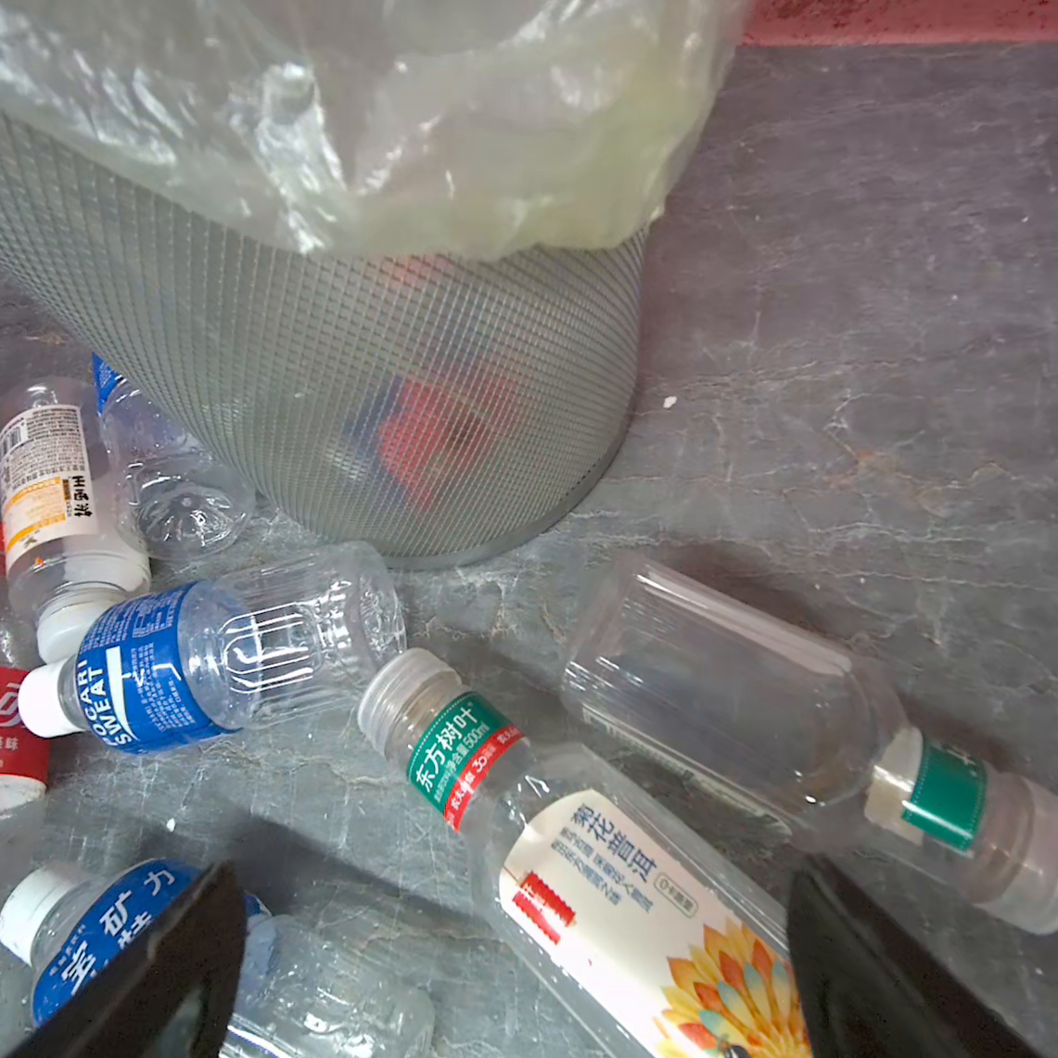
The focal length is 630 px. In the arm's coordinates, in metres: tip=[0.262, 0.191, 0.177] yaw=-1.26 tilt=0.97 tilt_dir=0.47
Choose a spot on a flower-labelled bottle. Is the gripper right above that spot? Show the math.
Flower-labelled bottle: pixel (630, 916)
Spot straight below the gripper: (579, 893)
Offset right in the image ≈ 0.015 m
Offset up in the image ≈ -0.006 m
Image right, in the arm's axes = (cos(yaw), sin(yaw)) = (cos(-1.26), sin(-1.26)) = (0.306, -0.952)
Image up, in the arm's axes = (-sin(yaw), cos(yaw)) = (0.952, 0.306)
Move = offset right × image right + offset up × image up = 0.015 × (0.306, -0.952) + (-0.006) × (0.952, 0.306) = (-0.001, -0.016) m
New position = tip + move = (0.262, 0.191) + (-0.001, -0.016) = (0.261, 0.175) m
Length of the move = √((-0.001)² + (-0.016)²) = 0.016 m
Lined up (within 0.02 m)? 0.016 < 0.02, so yes
